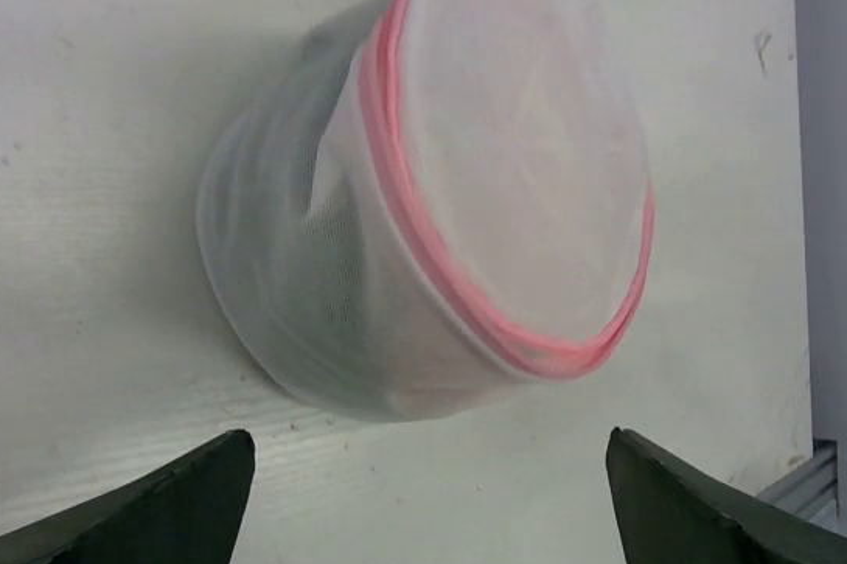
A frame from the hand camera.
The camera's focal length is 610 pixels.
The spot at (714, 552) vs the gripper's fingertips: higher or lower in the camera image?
lower
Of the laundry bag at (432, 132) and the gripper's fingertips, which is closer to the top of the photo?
the laundry bag at (432, 132)
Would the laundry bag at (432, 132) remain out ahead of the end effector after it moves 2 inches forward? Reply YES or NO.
YES
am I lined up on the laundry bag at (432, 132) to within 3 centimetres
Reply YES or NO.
NO
